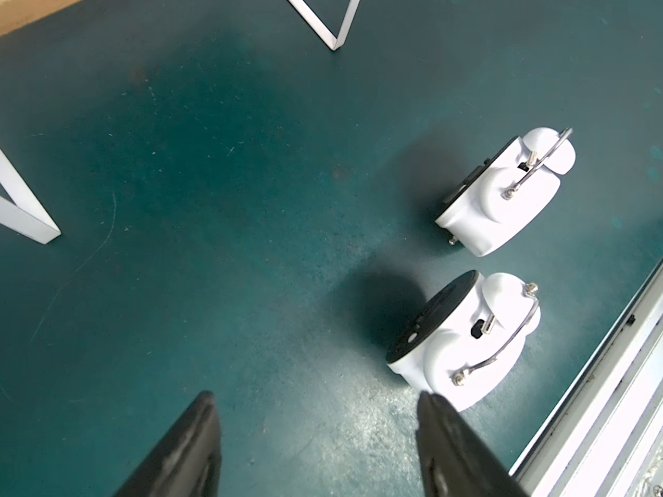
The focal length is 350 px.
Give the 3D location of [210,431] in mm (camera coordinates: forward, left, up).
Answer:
(85, 29, -40)

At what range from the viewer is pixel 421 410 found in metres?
0.098

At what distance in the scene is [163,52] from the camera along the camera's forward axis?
288 millimetres

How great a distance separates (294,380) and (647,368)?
32.5 centimetres

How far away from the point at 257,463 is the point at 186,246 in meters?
0.151

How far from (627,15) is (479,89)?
0.887ft

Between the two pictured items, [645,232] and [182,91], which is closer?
[182,91]

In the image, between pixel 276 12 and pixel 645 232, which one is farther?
pixel 645 232

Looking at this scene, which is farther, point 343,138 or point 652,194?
point 652,194

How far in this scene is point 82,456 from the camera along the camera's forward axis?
228 mm

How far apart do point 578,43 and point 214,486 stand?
533 mm

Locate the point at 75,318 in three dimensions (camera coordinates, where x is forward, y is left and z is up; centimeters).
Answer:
(24.0, 17.5, -4.4)

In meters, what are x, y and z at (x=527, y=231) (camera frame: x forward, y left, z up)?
(0.337, -0.186, 0.016)

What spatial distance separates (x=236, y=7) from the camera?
1.025 feet

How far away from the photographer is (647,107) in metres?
0.408

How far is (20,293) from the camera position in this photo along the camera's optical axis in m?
0.234

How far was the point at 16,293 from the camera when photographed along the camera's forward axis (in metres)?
0.234

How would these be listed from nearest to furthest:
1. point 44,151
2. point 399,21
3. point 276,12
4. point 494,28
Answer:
point 44,151, point 276,12, point 399,21, point 494,28

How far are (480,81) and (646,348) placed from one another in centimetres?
28.8

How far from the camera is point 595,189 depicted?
0.366m

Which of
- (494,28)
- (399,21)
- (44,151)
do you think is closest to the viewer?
(44,151)

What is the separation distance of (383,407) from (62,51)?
36.9 cm

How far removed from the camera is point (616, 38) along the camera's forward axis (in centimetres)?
42.3
